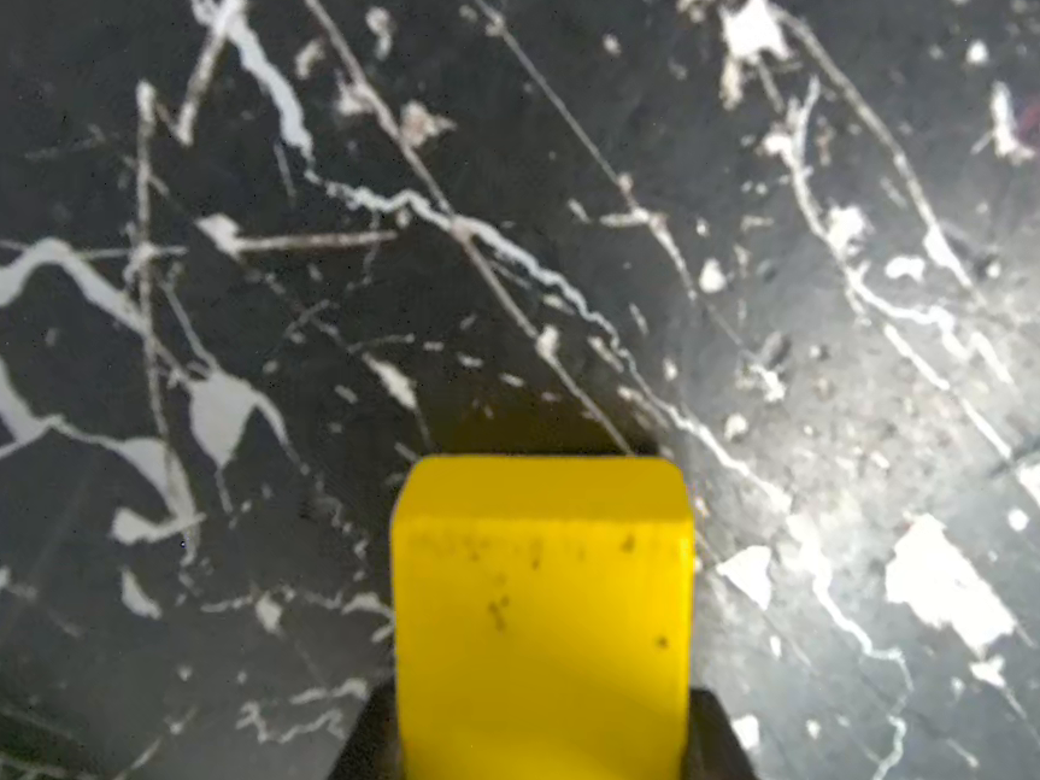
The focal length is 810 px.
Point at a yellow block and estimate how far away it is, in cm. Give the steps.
Location: (542, 551)
Endpoints: (401, 739), (683, 739)
Span in pixels = 683 − 401 = 282 px
Physical span ≈ 2.8 cm
Distance = focal length × physical span ÷ span in pixels = 810 × 2.8 ÷ 282 = 8.0 cm
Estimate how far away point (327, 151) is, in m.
0.084
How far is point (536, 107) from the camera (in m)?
0.084
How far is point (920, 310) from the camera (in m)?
0.091
